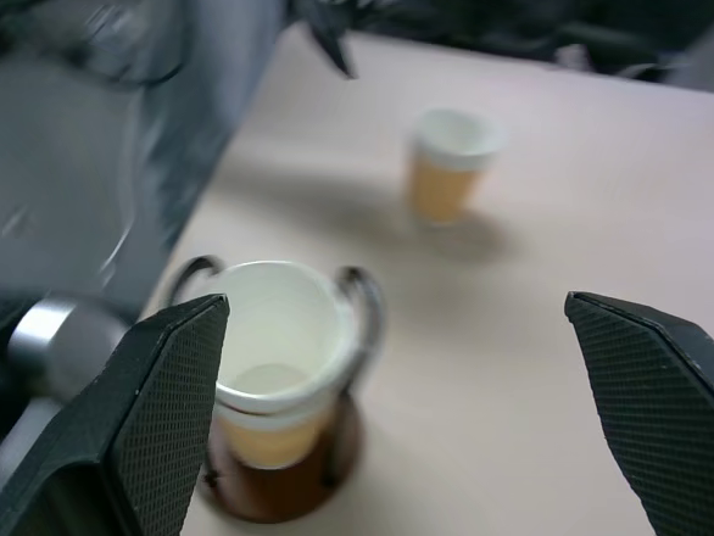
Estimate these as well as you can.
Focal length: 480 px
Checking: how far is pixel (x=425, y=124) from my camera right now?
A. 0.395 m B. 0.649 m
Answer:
A.
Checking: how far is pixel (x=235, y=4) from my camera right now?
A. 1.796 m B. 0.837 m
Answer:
B.
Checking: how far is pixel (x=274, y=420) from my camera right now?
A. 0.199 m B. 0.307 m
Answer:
A.
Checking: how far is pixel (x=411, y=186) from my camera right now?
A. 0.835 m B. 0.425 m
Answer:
B.
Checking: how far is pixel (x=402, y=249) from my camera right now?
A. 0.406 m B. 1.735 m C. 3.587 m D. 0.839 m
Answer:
A.
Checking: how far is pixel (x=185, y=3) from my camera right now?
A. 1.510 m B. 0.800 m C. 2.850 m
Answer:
B.
